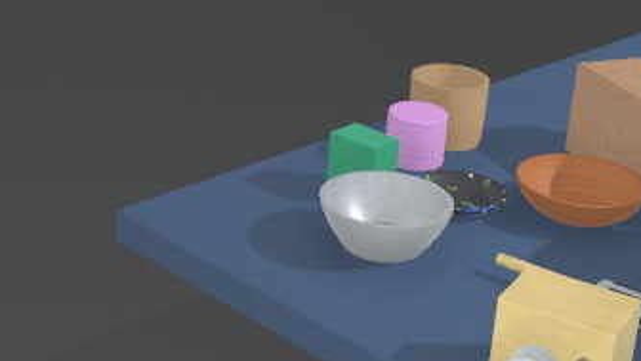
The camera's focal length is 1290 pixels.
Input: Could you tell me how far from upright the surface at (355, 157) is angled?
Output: 0 degrees
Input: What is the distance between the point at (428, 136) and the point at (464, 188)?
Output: 58 mm
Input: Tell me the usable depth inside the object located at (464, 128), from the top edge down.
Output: 58 mm
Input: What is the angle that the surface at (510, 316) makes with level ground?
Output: 90 degrees
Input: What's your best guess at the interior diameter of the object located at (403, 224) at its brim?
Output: 95 mm
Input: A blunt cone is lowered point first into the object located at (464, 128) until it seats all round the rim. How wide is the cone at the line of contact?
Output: 64 mm
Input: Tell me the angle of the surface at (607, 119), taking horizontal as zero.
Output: 90 degrees
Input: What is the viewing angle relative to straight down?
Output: 66 degrees
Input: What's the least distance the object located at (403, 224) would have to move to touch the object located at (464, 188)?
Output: 22 mm
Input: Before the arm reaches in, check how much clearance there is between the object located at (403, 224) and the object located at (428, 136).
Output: 97 mm
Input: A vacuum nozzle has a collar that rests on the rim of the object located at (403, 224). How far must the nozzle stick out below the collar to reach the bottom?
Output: 35 mm
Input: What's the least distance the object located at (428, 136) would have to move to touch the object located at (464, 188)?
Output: 27 mm
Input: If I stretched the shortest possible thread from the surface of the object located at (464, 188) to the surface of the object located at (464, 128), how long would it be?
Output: 74 mm
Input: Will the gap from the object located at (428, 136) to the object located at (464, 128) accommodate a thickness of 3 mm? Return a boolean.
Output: true
